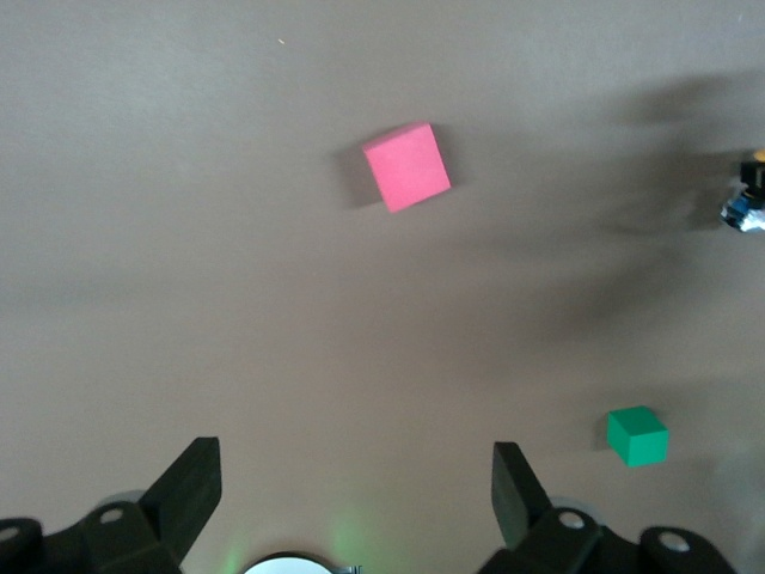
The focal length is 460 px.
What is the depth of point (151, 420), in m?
0.540
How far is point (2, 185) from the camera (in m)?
0.432
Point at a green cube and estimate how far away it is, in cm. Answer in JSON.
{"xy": [638, 434], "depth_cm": 56.4}
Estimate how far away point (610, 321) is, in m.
0.550
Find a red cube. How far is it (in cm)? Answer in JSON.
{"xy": [409, 166], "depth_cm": 40.5}
